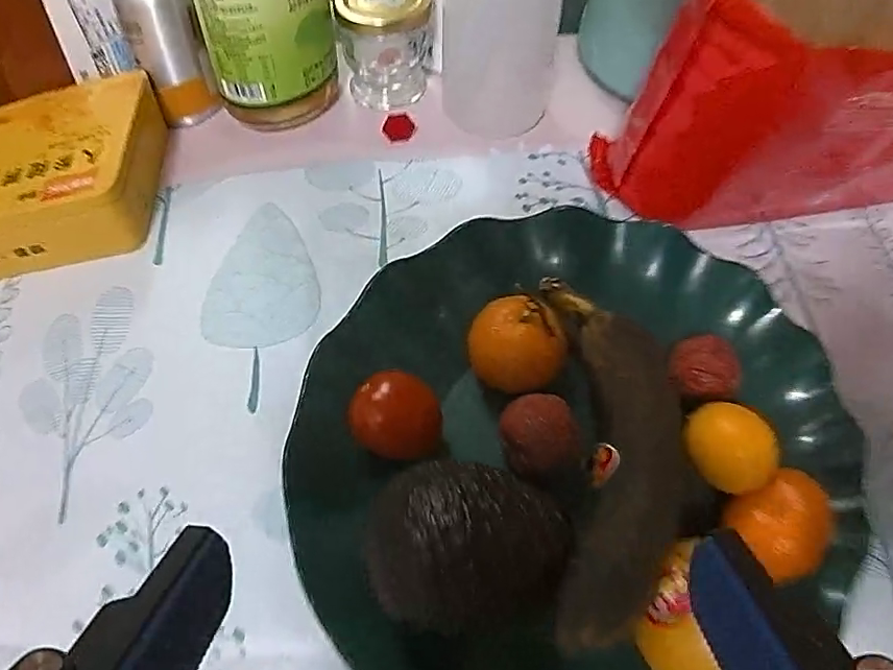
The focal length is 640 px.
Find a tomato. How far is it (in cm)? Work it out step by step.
Pixel: (394, 412)
Endpoints: (346, 415), (441, 415)
Size in pixels = 441 − 346 = 95 px
True size ≈ 3.5 cm
Distance from the camera = focal length × true size ÷ size in pixels = 640 × 3.5 ÷ 95 = 23.6 cm
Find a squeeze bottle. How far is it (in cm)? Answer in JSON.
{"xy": [504, 24], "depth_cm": 28.0}
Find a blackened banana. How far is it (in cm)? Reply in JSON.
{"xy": [624, 452], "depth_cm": 21.8}
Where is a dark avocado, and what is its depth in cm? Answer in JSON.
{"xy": [467, 546], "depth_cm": 18.4}
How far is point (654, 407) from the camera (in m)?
0.227
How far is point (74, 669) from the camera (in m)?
0.069
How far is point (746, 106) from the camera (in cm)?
22.4
